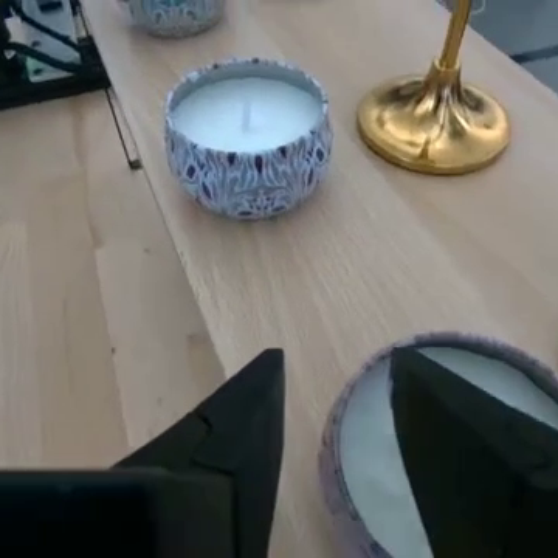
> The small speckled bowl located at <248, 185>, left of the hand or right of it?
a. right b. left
b
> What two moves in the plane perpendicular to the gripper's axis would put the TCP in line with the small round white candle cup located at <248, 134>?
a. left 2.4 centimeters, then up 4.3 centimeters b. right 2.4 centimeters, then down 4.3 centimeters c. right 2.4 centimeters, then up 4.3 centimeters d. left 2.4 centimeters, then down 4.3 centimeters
a
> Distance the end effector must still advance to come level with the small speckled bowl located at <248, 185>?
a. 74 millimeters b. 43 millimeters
a
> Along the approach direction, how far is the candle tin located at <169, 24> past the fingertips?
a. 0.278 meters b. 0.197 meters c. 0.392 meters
b
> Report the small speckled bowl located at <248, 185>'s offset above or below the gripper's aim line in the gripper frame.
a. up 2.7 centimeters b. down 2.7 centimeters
a
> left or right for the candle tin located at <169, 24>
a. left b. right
a
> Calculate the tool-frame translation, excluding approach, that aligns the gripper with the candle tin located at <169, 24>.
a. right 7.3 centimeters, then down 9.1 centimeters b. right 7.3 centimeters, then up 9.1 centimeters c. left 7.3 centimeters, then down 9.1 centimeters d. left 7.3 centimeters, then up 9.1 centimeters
d
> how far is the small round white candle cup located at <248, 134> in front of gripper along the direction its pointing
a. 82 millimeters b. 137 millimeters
a
